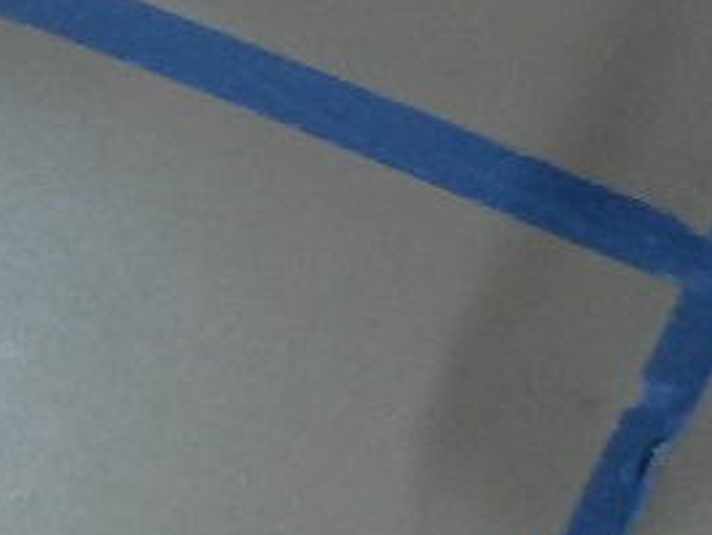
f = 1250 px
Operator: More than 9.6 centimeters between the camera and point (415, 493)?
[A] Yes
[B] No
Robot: A
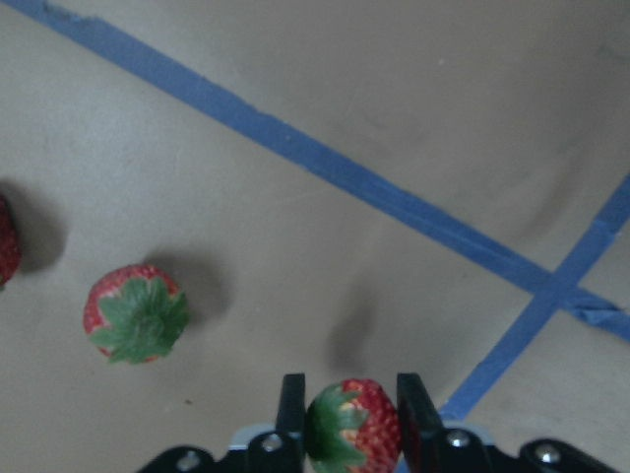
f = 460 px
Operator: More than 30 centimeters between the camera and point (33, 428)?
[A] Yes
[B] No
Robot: B
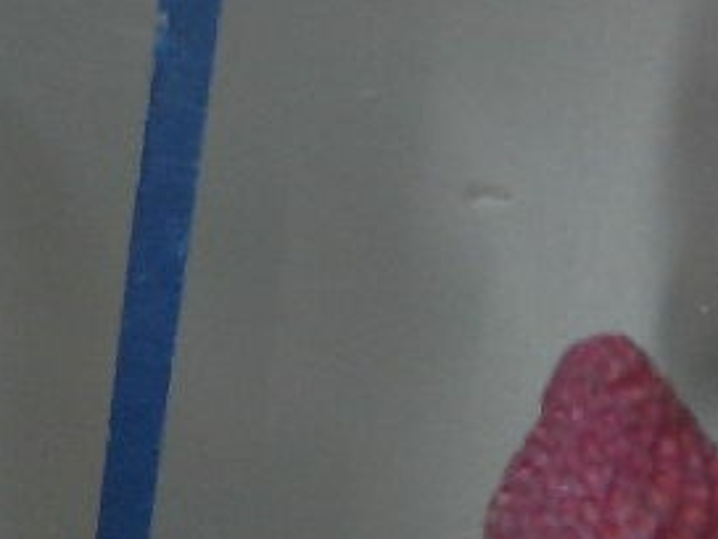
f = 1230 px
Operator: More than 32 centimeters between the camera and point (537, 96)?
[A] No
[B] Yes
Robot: A
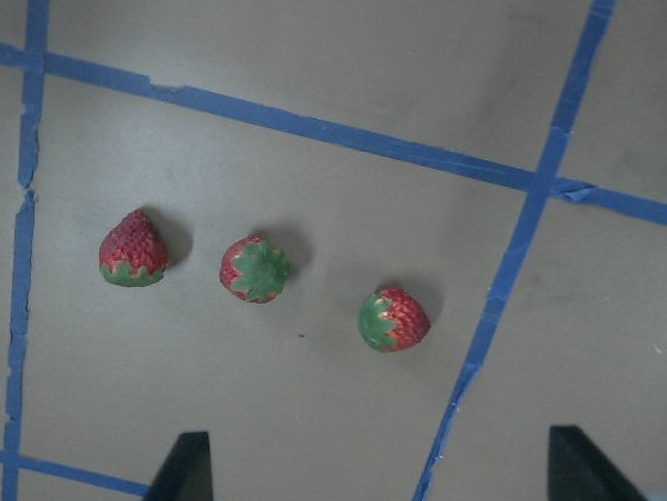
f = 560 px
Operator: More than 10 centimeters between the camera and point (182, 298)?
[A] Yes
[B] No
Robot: A
